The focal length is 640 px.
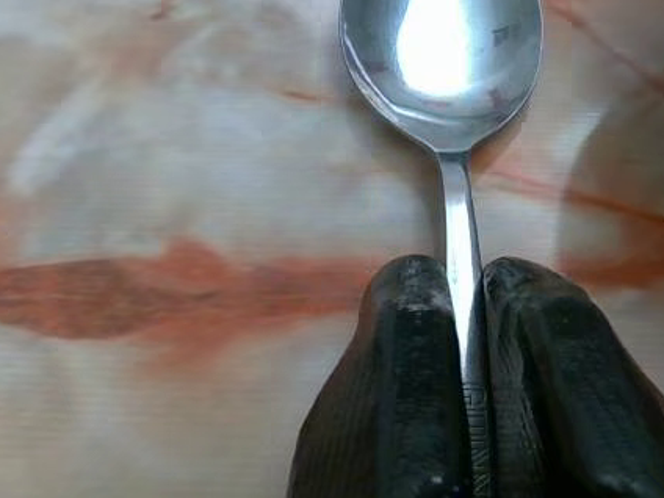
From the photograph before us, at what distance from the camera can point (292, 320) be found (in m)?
0.107

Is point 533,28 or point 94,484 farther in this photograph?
point 533,28

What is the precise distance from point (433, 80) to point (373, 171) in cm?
2.8

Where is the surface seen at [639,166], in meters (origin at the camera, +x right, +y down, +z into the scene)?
(0.059, -0.016, 0.118)

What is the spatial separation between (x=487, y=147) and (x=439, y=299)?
46 millimetres

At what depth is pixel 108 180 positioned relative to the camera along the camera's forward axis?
0.128m

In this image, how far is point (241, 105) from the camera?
5.34 inches

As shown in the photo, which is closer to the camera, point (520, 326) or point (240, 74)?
point (520, 326)

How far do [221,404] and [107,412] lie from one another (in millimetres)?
19

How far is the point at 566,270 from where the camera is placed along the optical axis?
0.107m

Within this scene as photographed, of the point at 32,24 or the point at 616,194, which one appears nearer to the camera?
the point at 616,194

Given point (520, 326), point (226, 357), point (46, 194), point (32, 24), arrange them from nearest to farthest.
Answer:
point (520, 326) < point (226, 357) < point (46, 194) < point (32, 24)

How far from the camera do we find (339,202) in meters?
0.119

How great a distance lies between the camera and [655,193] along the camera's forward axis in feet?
0.375

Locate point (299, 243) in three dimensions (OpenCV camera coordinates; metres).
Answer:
(-0.006, -0.001, 0.115)

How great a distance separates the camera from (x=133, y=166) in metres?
0.129

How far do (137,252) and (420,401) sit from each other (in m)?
0.071

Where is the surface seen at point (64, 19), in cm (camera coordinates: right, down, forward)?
(-6.4, -5.5, 15.8)

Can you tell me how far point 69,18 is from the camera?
158mm

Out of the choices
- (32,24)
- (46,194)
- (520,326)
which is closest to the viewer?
(520,326)

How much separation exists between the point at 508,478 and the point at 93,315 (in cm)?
7.5

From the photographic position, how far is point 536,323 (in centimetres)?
8.1

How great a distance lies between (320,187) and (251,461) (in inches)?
2.08
